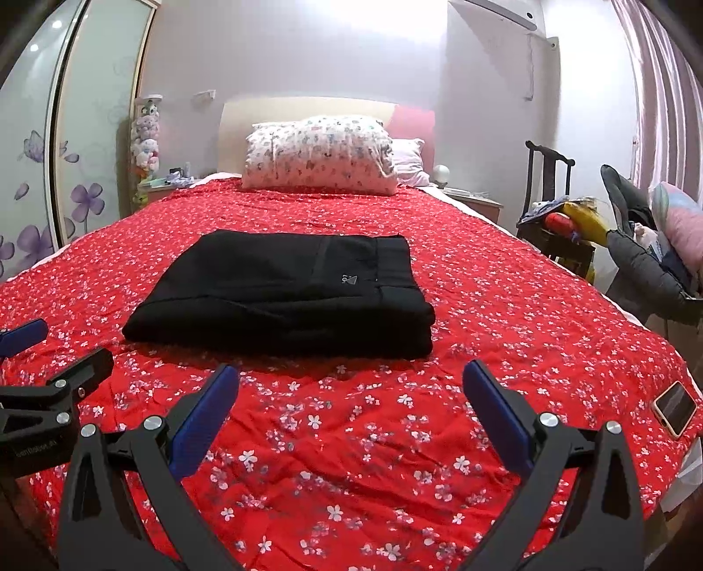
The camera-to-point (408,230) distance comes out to 0.670 m.
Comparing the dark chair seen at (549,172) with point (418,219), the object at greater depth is the dark chair seen at (549,172).
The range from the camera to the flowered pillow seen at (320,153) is 1.045 m.
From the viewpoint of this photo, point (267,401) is 0.167 m away.
